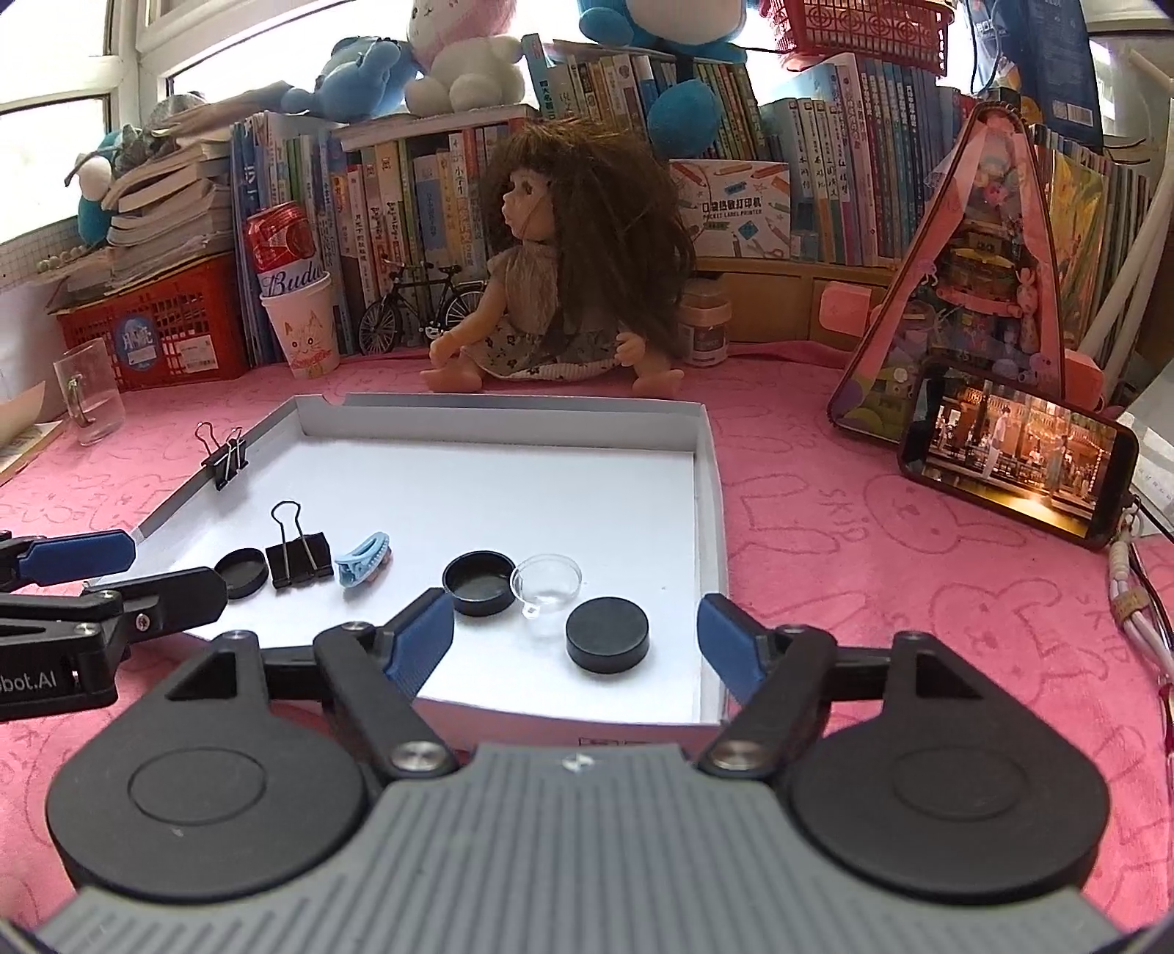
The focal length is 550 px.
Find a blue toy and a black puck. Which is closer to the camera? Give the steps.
Blue toy: at (360, 84), depth: about 45.7 cm
Black puck: at (609, 627), depth: about 21.0 cm
Comparison: 21.0 < 45.7
Closer to the camera: black puck
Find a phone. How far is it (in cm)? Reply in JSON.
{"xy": [980, 439], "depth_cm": 27.4}
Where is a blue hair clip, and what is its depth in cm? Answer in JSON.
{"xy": [356, 564], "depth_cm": 24.0}
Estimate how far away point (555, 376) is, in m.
0.45
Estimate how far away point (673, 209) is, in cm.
38.4
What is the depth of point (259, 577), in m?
0.24
